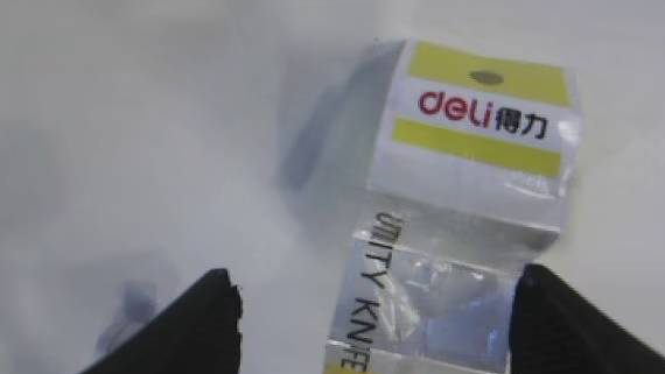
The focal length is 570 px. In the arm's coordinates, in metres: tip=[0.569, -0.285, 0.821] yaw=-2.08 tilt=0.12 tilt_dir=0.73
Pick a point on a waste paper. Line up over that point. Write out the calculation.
Waste paper: at (449, 244)
Spot straight below the gripper: (371, 277)
Error right in the image: about 0.017 m
Error up in the image: about 0.009 m
Image right, in the arm's axes = (cos(yaw), sin(yaw)) = (cos(-2.08), sin(-2.08)) = (-0.487, -0.873)
Image up, in the arm's axes = (-sin(yaw), cos(yaw)) = (0.873, -0.487)
Move = error right * image right + error up * image up = 0.017 * (-0.487, -0.873) + 0.009 * (0.873, -0.487) = (0.000, -0.019) m
New position = tip + move = (0.569, -0.285) + (0.000, -0.019) = (0.569, -0.304) m
Distance to move = sqrt(0.000^2 + (-0.019)^2) = 0.019 m
Already lined up (within 0.02 m)? 0.019 < 0.02, so yes
